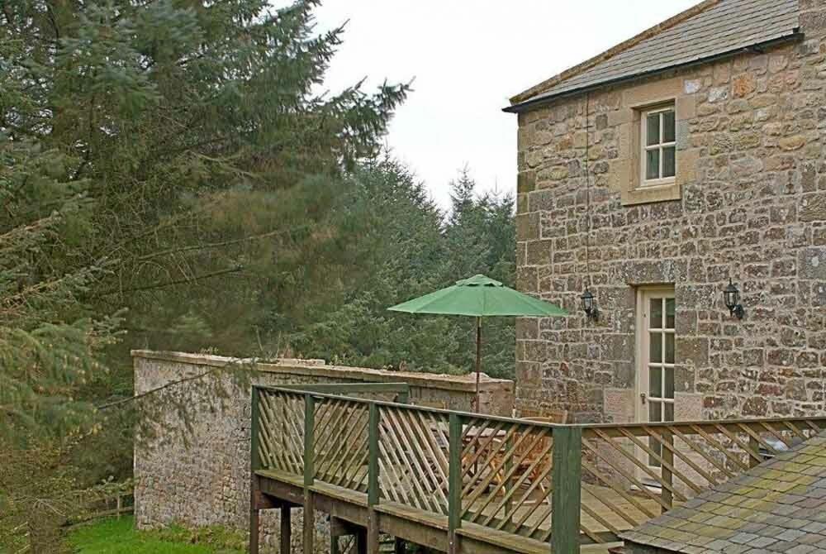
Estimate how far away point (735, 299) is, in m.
9.77
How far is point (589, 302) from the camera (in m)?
11.26
